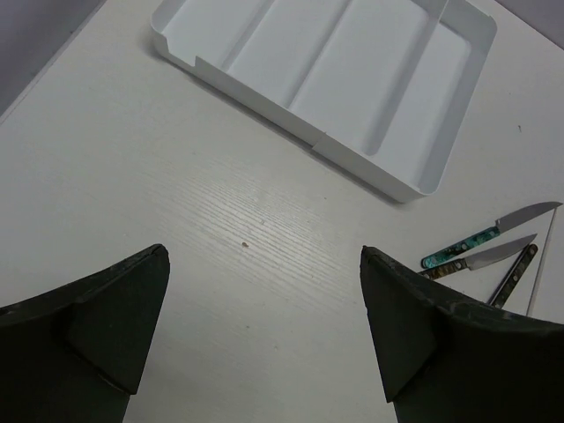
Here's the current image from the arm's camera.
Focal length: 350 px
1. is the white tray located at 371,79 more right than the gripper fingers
Yes
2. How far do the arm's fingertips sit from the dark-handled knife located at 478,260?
35.8 cm
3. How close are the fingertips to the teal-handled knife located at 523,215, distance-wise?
43.2 cm
